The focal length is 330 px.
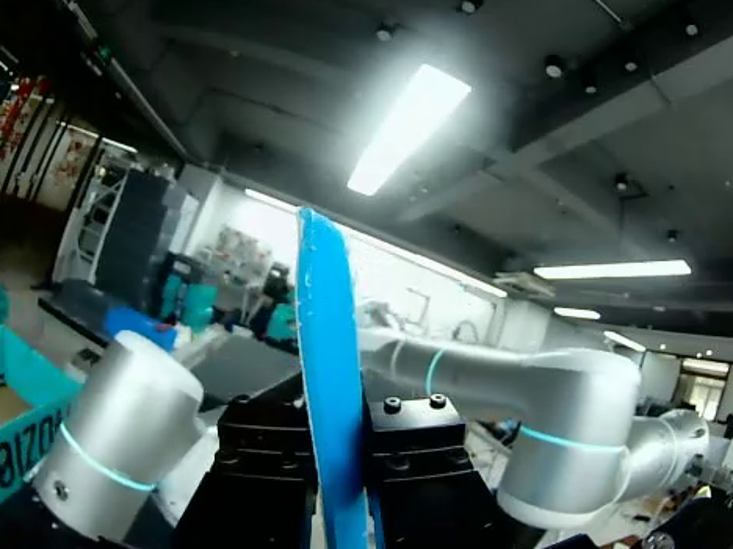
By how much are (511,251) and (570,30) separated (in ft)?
11.583

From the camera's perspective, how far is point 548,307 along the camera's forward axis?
513.9 cm

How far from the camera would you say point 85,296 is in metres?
1.268

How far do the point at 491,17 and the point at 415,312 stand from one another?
13.137 ft

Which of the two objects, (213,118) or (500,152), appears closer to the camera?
(500,152)

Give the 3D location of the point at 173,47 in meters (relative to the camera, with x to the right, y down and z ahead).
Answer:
(-1.969, -2.338, 2.388)

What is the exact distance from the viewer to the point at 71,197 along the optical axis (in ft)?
9.749

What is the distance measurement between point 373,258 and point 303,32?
128.46 inches

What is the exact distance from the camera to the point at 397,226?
4485 millimetres

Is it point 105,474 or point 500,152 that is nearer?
point 105,474

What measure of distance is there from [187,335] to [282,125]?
104.17 inches

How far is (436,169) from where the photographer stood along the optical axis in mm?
3313

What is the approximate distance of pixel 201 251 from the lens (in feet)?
14.307

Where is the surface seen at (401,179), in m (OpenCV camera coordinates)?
(0.419, -1.100, 3.724)

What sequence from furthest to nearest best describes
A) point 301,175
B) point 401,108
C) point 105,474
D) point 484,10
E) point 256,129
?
point 301,175, point 256,129, point 401,108, point 484,10, point 105,474

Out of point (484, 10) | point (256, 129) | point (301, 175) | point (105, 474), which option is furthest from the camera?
point (301, 175)

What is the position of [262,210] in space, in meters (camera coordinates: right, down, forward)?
(-1.504, -0.924, 4.576)

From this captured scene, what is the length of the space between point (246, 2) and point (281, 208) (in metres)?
3.078

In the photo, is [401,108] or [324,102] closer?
[401,108]

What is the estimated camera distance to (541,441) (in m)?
0.251

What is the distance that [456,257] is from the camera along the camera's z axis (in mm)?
4601

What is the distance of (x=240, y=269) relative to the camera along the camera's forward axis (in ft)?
14.660

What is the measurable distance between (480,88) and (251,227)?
361.2cm
